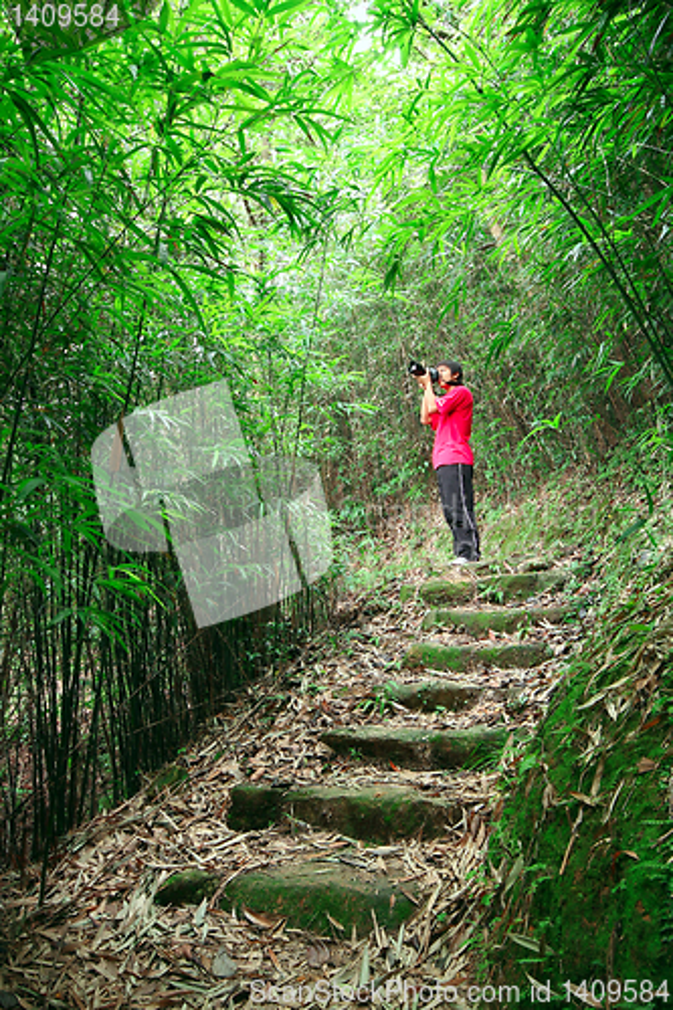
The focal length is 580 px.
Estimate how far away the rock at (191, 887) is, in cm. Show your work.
Edges: (158, 889), (219, 884)
True size ~ 17.3 cm
Apparent size = sqrt((219 - 158)**2 + (889 - 884)**2) = 61 px
Depth = focal length * true size / apparent size = 580 * 17.3 / 61 = 164.5 cm
